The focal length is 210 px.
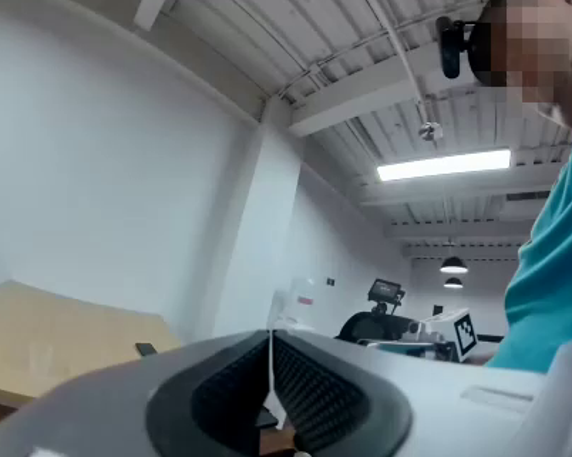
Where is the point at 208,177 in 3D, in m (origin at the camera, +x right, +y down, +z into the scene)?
(-0.598, -0.402, 1.575)

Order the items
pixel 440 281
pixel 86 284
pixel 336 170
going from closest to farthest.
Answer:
pixel 86 284 → pixel 336 170 → pixel 440 281

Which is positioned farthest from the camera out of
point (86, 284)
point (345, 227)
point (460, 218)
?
point (460, 218)

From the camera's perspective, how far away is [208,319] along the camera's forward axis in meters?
1.410

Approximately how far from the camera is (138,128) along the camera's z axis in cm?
116.8

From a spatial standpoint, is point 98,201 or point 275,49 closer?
point 98,201

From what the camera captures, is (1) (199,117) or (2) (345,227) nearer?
(1) (199,117)

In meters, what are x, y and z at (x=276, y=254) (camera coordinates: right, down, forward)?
(-0.076, 0.217, 1.803)

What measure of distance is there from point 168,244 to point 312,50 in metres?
1.832

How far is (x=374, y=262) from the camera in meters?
4.095

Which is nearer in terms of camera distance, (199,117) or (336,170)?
(199,117)

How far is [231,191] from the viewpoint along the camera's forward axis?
1.732 meters

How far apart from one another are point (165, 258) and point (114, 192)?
1.804 feet

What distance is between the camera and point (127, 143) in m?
1.120

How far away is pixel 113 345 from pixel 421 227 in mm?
5020

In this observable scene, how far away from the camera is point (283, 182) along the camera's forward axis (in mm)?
1891

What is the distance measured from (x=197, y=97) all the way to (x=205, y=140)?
37.4cm

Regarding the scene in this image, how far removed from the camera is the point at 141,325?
963mm

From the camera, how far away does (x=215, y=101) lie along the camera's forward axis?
1607 millimetres

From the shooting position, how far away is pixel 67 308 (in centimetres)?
72.9

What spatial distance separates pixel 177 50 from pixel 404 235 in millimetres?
4791

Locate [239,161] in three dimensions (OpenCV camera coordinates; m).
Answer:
(-0.397, -0.588, 1.799)

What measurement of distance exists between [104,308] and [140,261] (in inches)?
14.54
